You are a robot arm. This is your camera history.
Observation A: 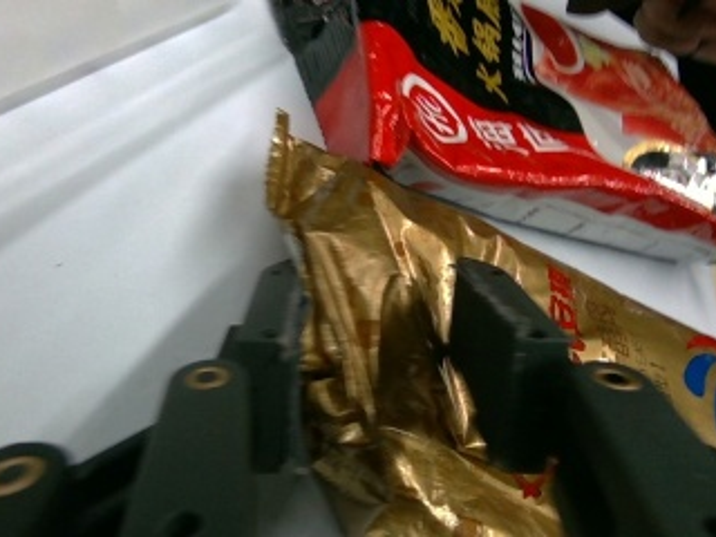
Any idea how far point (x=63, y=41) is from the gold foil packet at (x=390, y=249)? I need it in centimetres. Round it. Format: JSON {"estimate_cm": 10}
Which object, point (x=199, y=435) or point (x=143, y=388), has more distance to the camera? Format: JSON {"estimate": "point (x=143, y=388)"}
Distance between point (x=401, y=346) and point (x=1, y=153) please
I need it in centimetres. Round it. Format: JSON {"estimate_cm": 10}
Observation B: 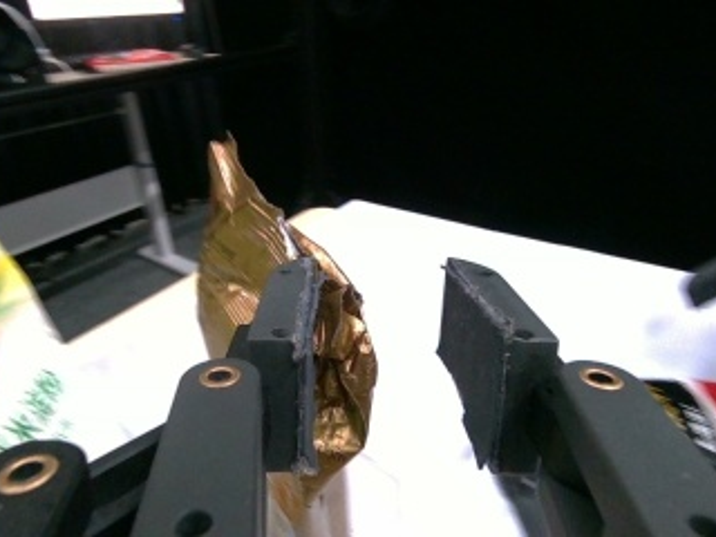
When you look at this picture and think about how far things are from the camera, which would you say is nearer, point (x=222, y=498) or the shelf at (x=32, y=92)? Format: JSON {"estimate": "point (x=222, y=498)"}
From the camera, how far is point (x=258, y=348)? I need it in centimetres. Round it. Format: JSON {"estimate_cm": 7}
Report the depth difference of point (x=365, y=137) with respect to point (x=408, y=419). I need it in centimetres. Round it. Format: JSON {"estimate_cm": 123}
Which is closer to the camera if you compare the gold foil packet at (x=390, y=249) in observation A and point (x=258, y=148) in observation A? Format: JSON {"estimate": "gold foil packet at (x=390, y=249) in observation A"}
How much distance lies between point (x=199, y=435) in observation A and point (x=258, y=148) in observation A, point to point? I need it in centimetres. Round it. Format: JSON {"estimate_cm": 11}
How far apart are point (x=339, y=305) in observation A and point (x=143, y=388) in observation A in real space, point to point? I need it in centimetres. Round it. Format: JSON {"estimate_cm": 4}
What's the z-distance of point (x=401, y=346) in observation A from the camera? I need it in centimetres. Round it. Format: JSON {"estimate_cm": 9}
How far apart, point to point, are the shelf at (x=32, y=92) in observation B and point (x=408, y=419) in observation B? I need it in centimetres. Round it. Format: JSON {"estimate_cm": 96}
